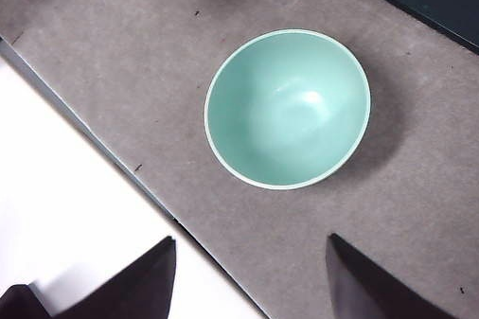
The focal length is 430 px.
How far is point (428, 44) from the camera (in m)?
0.342
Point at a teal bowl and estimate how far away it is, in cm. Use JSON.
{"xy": [286, 115], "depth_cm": 36.1}
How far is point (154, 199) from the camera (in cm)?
38.3
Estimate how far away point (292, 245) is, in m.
0.331
